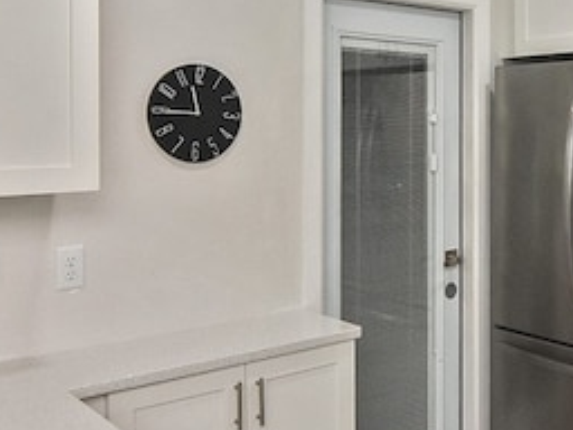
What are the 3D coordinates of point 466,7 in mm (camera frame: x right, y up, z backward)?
(723, 833, -3234)

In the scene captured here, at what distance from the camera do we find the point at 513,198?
3.14 meters

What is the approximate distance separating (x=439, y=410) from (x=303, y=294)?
0.95 m

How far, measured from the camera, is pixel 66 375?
223 cm

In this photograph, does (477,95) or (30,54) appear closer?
(30,54)

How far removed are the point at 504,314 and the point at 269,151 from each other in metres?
1.19

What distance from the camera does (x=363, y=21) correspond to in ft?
10.1

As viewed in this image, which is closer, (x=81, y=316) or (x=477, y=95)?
(x=81, y=316)

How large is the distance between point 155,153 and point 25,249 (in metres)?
0.46

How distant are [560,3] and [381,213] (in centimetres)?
108

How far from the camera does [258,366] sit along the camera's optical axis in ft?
7.91

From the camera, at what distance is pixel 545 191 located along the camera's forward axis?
118 inches

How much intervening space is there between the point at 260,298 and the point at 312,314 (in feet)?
0.58

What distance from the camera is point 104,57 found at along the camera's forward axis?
2496mm

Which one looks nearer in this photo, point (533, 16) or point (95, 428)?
point (95, 428)

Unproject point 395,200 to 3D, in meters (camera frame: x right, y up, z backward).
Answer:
(0.43, 0.06, -3.24)

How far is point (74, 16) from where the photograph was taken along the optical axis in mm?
2137

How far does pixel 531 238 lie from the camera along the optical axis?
307cm

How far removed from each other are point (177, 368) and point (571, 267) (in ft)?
4.82

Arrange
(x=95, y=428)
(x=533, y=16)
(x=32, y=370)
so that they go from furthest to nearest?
(x=533, y=16)
(x=32, y=370)
(x=95, y=428)

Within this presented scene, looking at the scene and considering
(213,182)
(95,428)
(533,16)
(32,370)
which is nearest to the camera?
(95,428)

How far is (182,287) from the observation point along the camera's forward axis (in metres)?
2.67

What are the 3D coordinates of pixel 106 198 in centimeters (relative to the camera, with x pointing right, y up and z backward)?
(-51, 5, -253)
